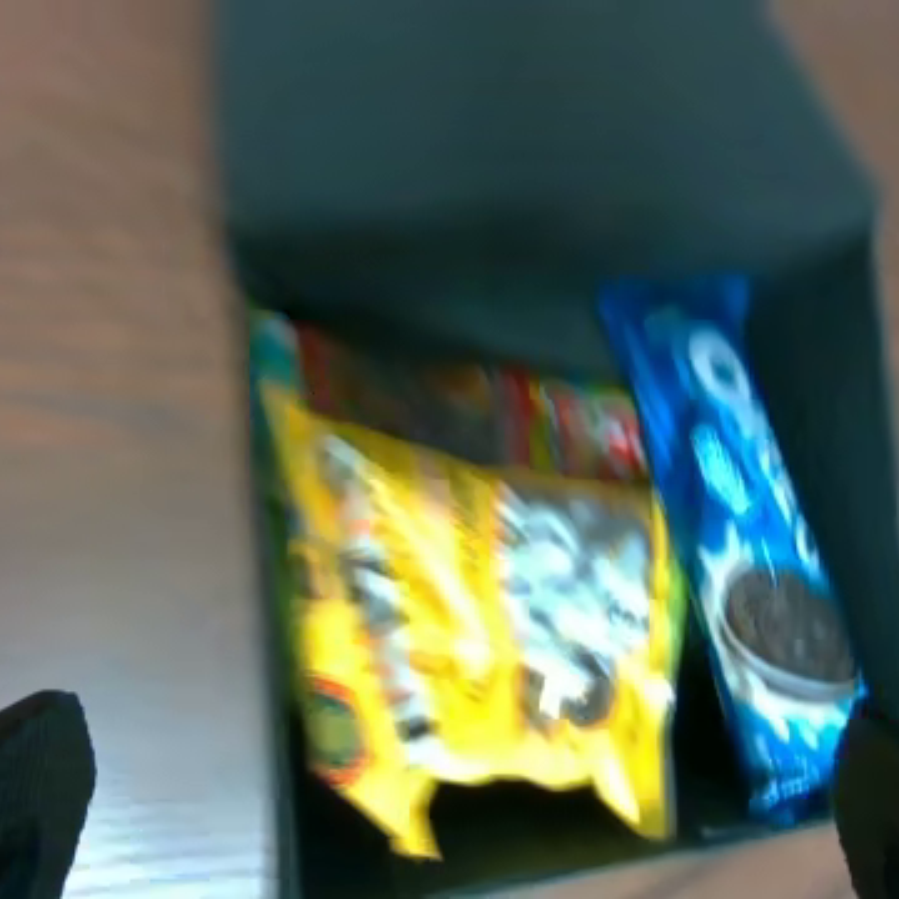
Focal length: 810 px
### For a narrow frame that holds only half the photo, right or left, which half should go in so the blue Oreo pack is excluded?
Left.

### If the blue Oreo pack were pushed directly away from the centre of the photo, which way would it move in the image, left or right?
Right.

